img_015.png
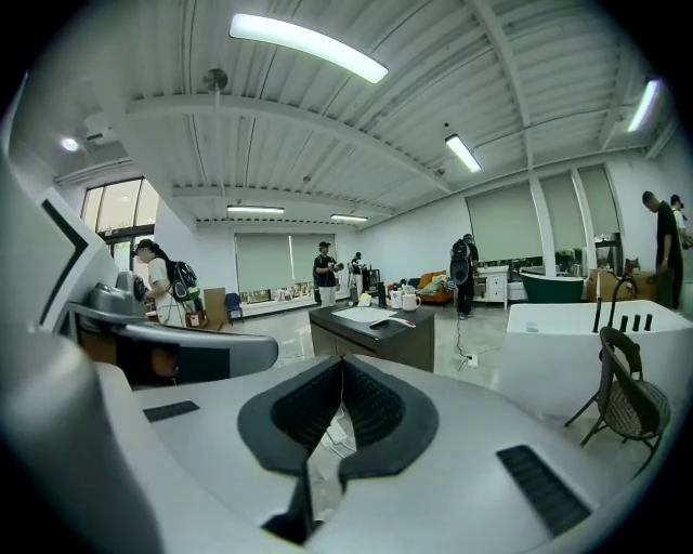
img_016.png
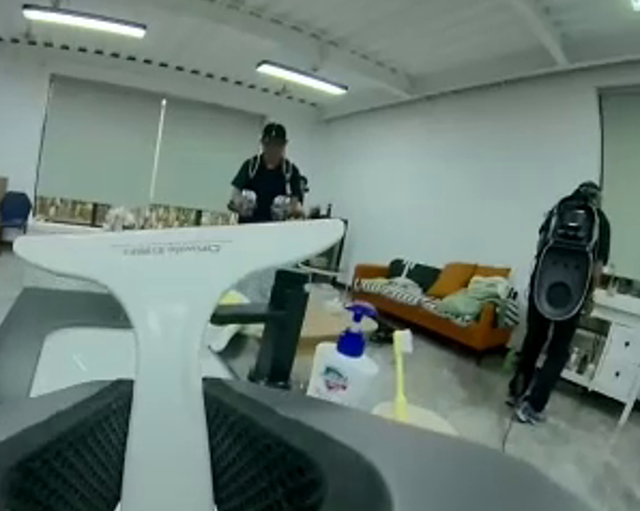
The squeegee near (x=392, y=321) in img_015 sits 0.8 meters from the camera.
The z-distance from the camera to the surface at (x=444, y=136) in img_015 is 1.8 meters.
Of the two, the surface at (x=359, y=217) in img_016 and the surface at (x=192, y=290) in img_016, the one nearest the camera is the surface at (x=192, y=290) in img_016.
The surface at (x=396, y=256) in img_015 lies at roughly 5.0 meters from the camera.
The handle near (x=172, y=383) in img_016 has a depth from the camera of 0.1 meters.
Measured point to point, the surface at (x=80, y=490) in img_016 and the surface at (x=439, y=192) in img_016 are 4.3 meters apart.
